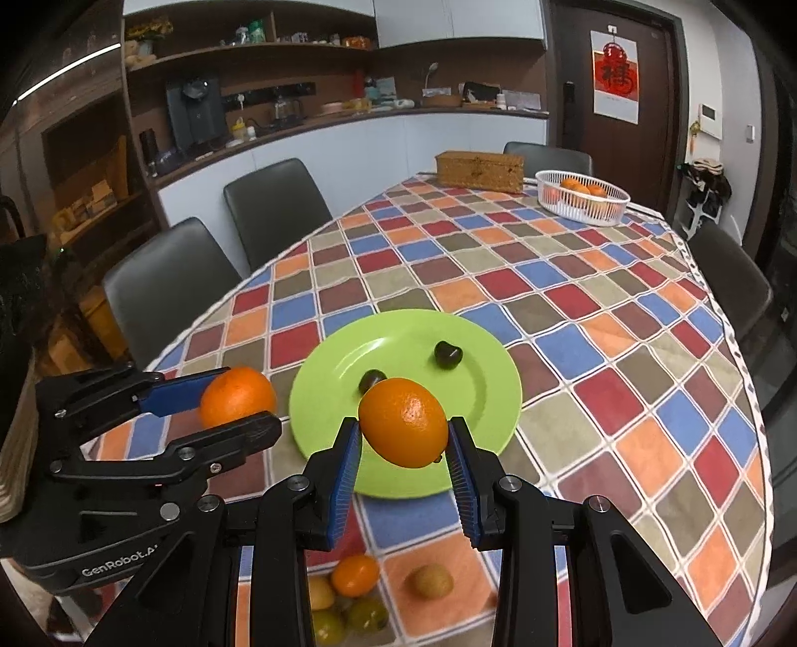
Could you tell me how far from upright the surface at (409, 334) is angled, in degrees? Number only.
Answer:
70
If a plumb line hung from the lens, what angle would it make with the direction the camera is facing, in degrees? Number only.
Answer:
50
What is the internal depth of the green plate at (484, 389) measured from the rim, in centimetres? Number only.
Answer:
1.5
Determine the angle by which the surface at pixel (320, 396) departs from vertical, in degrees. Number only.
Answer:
71
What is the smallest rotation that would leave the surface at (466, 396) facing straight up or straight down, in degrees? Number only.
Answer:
6
